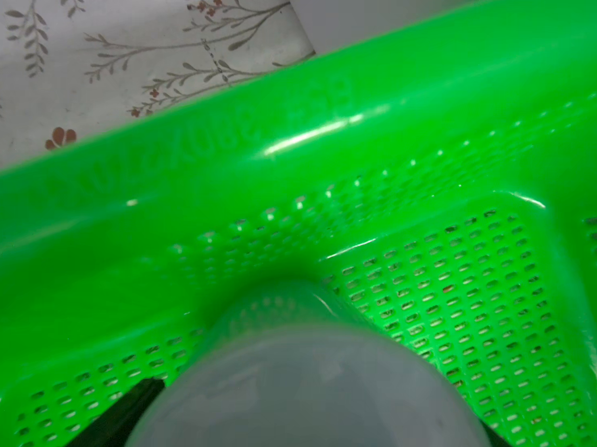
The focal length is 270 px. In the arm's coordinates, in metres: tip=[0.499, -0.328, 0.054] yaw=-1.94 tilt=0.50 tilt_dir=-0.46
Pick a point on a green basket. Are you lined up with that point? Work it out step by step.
Green basket: pixel (502, 93)
Where the gripper would land: (290, 349)
Error right in the picture ~ 0.042 m
Error up in the picture ~ 0.079 m
Picture right, in the arm's axes = (cos(yaw), sin(yaw)) = (cos(-1.94), sin(-1.94)) = (-0.361, -0.933)
Picture up, in the arm's axes = (-sin(yaw), cos(yaw)) = (0.933, -0.361)
Move = error right * picture right + error up * picture up = 0.042 * (-0.361, -0.933) + 0.079 * (0.933, -0.361) = (0.059, -0.068) m
New position = tip + move = (0.499, -0.328) + (0.059, -0.068) = (0.558, -0.396) m
Length of the move = sqrt(0.059**2 + (-0.068)**2) = 0.090 m
Lined up (within 0.02 m)? 0.090 >= 0.02, so no
